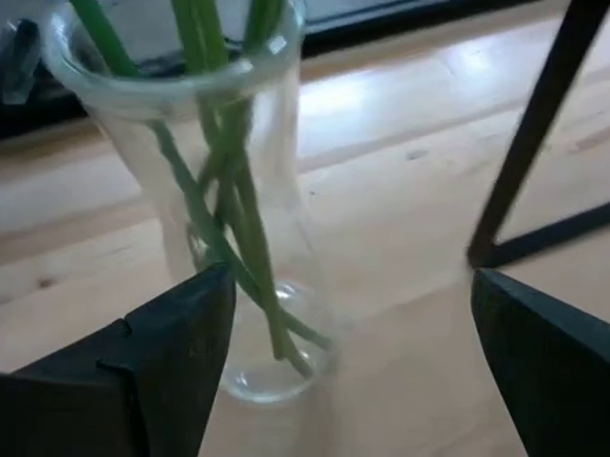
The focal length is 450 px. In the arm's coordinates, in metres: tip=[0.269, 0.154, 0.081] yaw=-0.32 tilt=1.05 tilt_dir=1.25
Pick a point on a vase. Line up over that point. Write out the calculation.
Vase: at (155, 111)
Spot straight below the gripper: (345, 400)
Error right in the image ~ -0.038 m
Error up in the image ~ 0.005 m
Image right, in the arm's axes = (cos(yaw), sin(yaw)) = (cos(-0.32), sin(-0.32)) = (0.949, -0.315)
Image up, in the arm's axes = (-sin(yaw), cos(yaw)) = (0.315, 0.949)
Move = error right * image right + error up * image up = -0.038 * (0.949, -0.315) + 0.005 * (0.315, 0.949) = (-0.034, 0.017) m
Goal = tip + move = (0.269, 0.154) + (-0.034, 0.017) = (0.235, 0.171) m
Distance to move = sqrt((-0.034)**2 + 0.017**2) = 0.038 m
Already lined up (within 0.02 m)? 0.038 >= 0.02, so no
